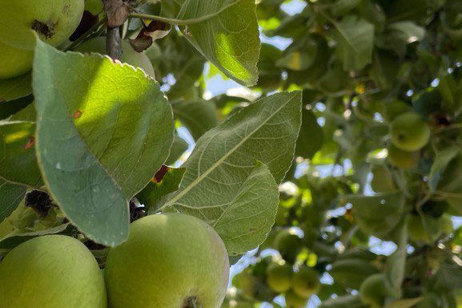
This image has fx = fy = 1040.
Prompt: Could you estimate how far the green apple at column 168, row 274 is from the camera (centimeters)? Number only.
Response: 40.1

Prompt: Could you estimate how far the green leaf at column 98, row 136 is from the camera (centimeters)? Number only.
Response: 40.8

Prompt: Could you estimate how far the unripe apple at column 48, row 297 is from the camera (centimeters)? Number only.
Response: 38.9

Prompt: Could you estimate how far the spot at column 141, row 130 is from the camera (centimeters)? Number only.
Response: 42.0

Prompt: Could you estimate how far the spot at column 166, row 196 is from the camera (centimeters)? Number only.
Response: 46.9

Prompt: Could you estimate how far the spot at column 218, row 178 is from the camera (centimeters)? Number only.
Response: 49.7

